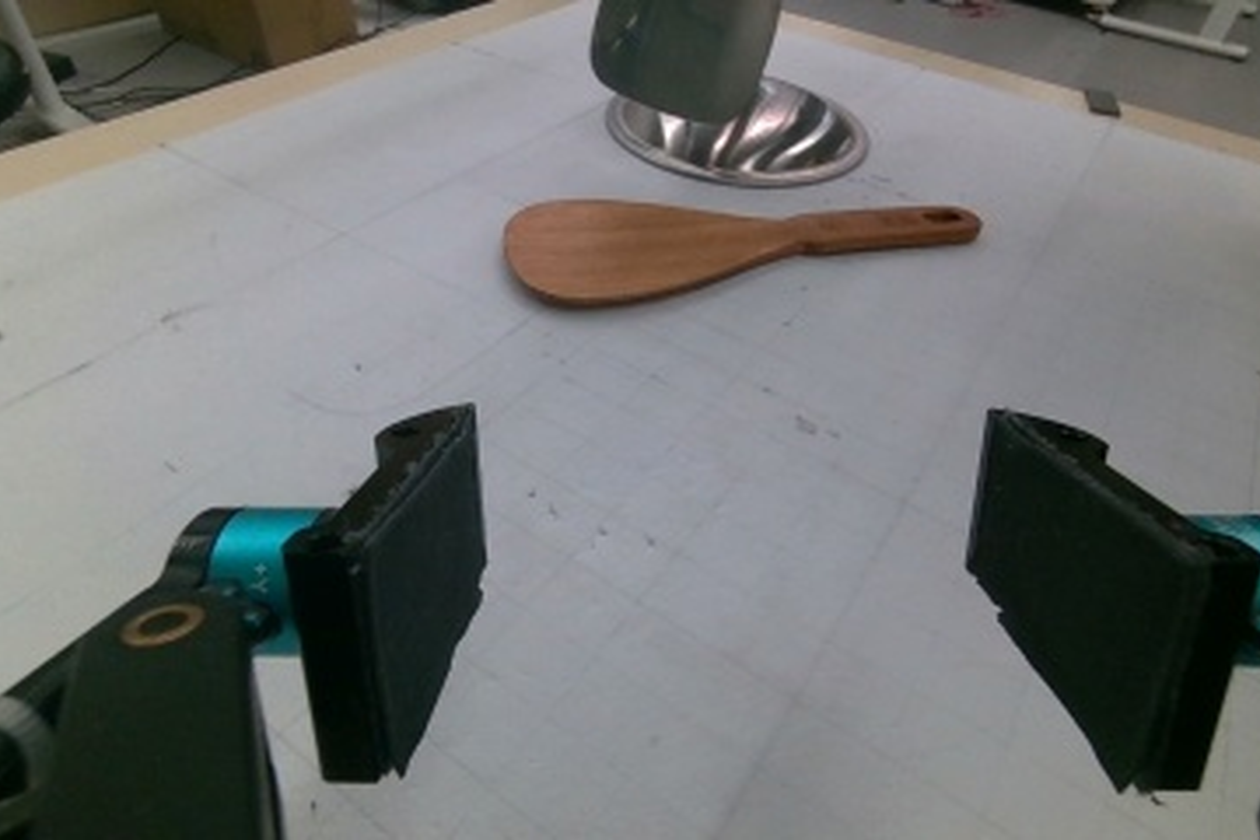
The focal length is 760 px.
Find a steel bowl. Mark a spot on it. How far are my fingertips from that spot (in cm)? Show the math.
Where the fingertips would meet: pixel (719, 469), depth ~ 11.4 cm
Steel bowl: pixel (792, 145), depth ~ 41.3 cm
Ahead = object depth - fingertip depth = 41.3 - 11.4 = 29.9 cm
Right of the fingertips ~ 6.5 cm
Down from the fingertips ~ -15.7 cm
Distance = sqrt(ahead**2 + right**2 + down**2) = sqrt(29.9**2 + 6.5**2 + (-15.7)**2) = 34.4 cm
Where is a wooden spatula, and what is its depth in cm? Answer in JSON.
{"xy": [596, 253], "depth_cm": 31.5}
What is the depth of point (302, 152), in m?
0.374
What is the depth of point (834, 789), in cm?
17.5
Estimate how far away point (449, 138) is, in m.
0.396
